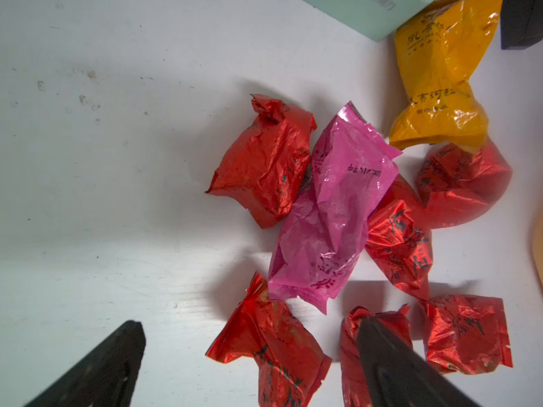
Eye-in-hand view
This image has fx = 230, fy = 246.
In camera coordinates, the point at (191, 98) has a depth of 5.8 inches.
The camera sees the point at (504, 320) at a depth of 8.6 inches.
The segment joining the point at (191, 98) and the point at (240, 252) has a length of 4.1 inches.
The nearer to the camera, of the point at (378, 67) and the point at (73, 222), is the point at (73, 222).
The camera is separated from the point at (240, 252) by 6.5 inches.
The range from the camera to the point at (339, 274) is 5.5 inches.
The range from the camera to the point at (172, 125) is 5.7 inches.
